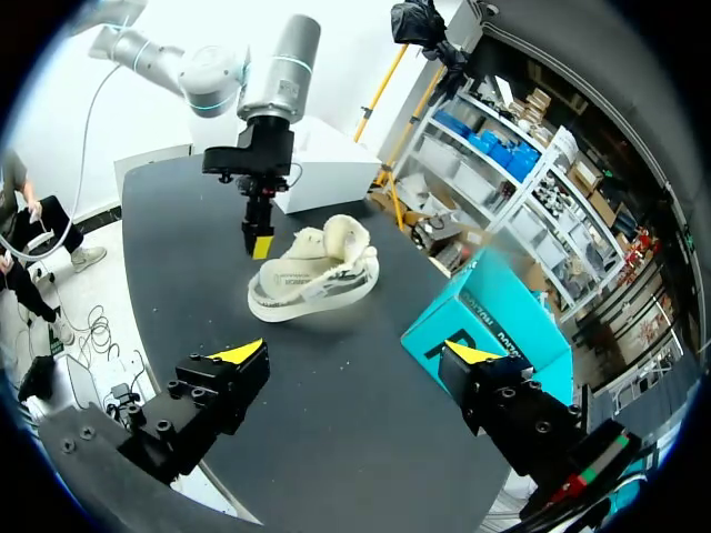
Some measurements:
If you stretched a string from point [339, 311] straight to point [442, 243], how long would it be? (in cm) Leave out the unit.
158.4
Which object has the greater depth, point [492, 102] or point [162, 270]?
point [492, 102]
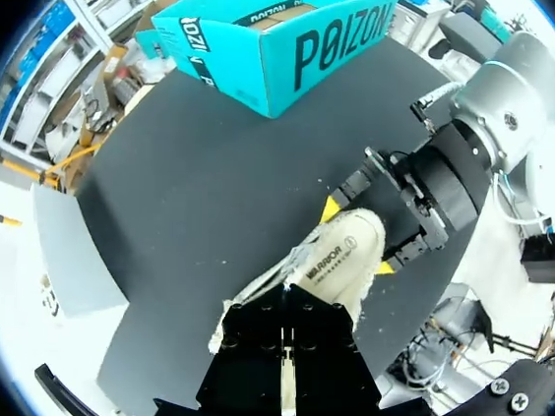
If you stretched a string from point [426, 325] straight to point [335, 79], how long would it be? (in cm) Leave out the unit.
109.0
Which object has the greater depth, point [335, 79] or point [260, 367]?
point [335, 79]
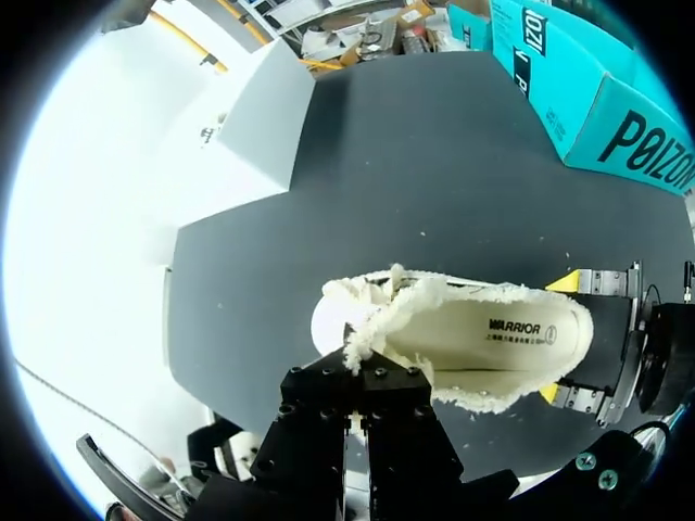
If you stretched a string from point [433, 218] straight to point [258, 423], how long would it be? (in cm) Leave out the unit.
37.1
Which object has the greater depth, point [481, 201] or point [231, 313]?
point [231, 313]
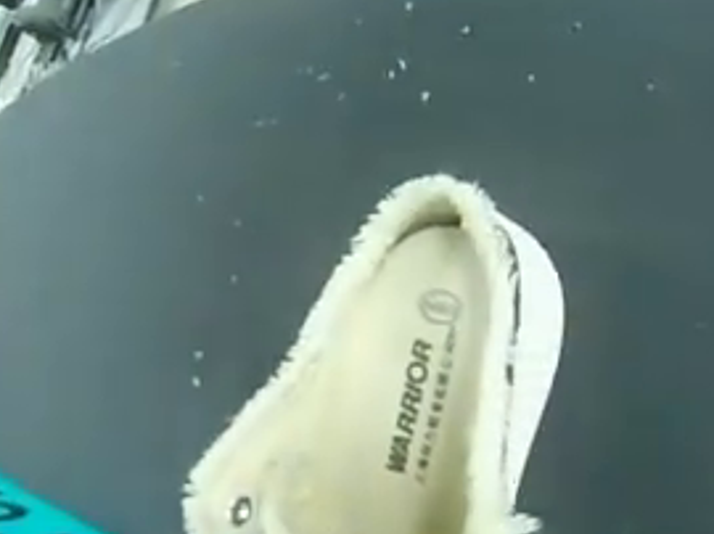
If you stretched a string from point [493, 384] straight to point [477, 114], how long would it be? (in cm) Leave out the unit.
13.4
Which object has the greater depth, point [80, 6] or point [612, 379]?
point [80, 6]
